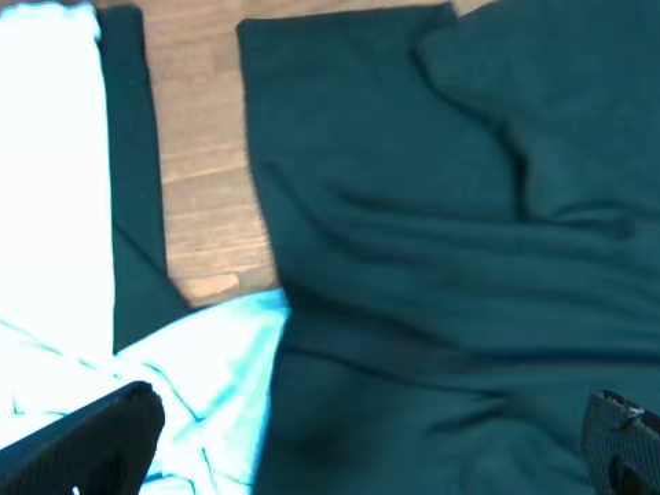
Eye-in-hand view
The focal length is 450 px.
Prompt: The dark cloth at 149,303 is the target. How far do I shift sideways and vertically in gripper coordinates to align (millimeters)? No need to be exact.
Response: The in-plane displacement from the gripper axis to the dark cloth at 149,303 amounts to 180 mm left and 125 mm down.

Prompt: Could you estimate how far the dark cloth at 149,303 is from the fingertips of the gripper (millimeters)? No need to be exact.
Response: Distance from the claw tips to the dark cloth at 149,303 is estimated at 319 mm.

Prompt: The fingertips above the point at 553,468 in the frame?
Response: Yes.

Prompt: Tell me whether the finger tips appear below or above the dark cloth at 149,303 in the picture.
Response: The finger tips appear below the dark cloth at 149,303 in the picture.

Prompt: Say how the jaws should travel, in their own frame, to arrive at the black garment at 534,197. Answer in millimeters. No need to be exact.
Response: The hand-frame displacement from the fingertips to the black garment at 534,197 is 132 mm right, 50 mm down and 275 mm forward.

